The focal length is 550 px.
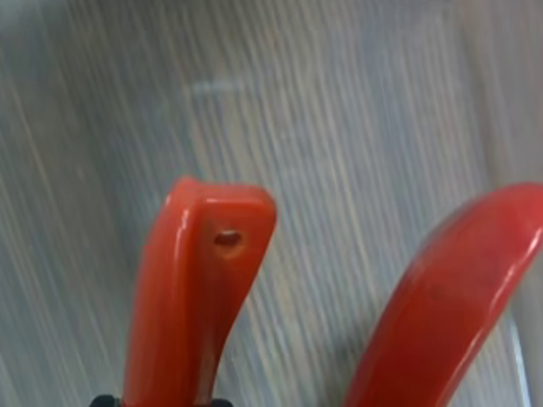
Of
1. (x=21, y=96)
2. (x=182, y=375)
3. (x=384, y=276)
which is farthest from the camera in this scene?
(x=384, y=276)

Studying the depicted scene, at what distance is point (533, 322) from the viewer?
0.182m

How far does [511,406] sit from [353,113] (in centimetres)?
10.5

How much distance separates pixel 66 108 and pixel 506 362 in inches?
6.11

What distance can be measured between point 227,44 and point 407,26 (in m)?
0.050

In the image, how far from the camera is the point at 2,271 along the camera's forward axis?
0.157 metres

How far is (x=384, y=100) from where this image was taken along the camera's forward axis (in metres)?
0.166

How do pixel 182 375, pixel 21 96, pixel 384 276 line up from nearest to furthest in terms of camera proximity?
pixel 182 375 → pixel 21 96 → pixel 384 276

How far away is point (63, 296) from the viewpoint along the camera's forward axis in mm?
161

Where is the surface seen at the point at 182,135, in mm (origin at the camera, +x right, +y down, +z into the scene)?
(-26, -20, 159)

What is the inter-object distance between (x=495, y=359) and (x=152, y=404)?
138mm

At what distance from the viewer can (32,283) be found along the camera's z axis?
0.522 ft

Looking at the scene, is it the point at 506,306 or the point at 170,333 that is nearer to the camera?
the point at 170,333

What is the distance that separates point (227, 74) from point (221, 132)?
0.64 inches

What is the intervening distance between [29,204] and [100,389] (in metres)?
0.064

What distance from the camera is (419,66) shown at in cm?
16.6

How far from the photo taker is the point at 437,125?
169 mm

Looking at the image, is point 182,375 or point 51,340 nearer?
point 182,375

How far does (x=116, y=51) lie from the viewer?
0.502ft

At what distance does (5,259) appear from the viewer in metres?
0.157

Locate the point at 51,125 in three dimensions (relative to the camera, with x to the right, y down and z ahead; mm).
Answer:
(-65, -23, 153)

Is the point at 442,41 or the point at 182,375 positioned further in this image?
the point at 442,41

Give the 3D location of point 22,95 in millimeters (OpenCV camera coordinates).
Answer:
(-73, -32, 151)
